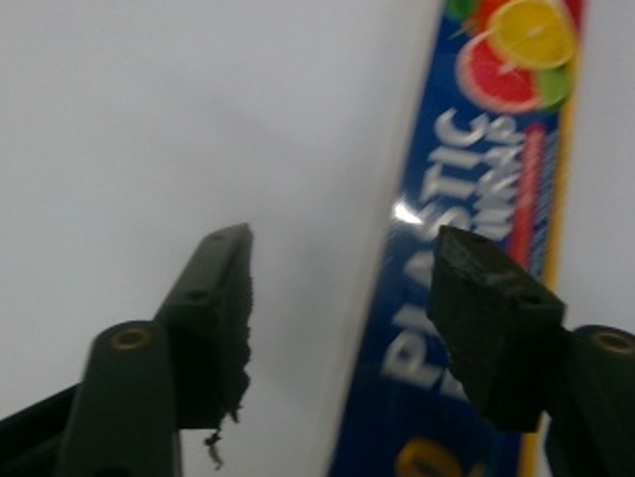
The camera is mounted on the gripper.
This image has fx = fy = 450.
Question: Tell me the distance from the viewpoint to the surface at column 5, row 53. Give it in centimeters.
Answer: Approx. 21.1 centimeters.

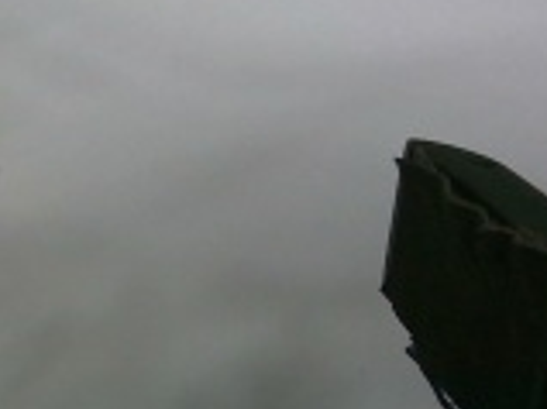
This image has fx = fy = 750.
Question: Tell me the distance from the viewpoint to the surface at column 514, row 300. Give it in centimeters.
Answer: Approx. 8.3 centimeters.

